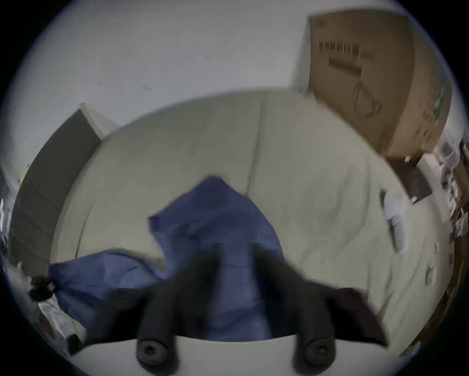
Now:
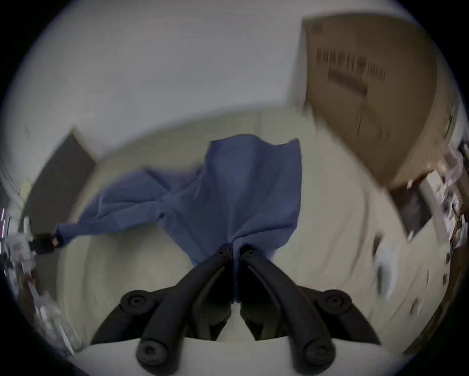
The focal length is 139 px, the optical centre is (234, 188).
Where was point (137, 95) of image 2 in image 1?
[150, 81]
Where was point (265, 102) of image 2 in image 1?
[271, 91]
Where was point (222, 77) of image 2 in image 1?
[232, 68]
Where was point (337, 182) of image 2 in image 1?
[339, 146]
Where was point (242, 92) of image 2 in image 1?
[250, 82]
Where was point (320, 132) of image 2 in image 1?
[322, 113]
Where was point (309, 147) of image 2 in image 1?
[312, 121]
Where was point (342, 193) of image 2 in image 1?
[345, 155]
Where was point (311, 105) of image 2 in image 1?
[313, 95]
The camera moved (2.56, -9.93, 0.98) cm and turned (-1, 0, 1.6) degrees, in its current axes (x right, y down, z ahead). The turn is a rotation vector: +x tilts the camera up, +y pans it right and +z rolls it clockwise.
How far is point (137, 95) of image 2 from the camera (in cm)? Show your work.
In image 1: (150, 81)
Lens distortion: too large to triangulate
Estimated depth ≈ 50.1 cm
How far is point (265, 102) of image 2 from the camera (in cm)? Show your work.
In image 1: (271, 91)
Lens distortion: too large to triangulate
Estimated depth ≈ 51.8 cm
